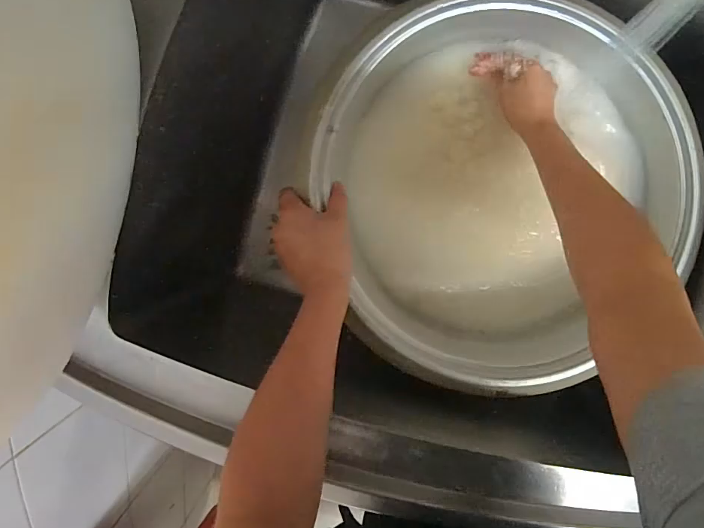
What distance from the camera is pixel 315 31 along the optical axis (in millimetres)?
687

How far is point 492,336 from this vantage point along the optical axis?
0.581m

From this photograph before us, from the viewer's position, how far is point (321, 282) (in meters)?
0.421

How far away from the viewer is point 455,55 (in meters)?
0.517

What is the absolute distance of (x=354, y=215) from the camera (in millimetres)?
564

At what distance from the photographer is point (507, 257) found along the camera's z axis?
56.2 cm

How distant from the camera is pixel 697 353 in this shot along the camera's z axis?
228 millimetres

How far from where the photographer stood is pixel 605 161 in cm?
51.9

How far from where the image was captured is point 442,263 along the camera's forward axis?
567mm
